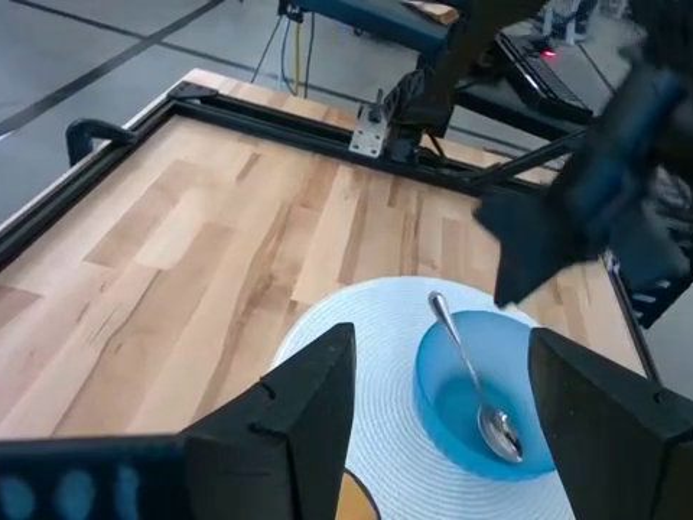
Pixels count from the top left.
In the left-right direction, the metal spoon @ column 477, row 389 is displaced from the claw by 6.5 cm to the right.
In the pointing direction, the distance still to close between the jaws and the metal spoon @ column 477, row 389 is 32.8 cm.
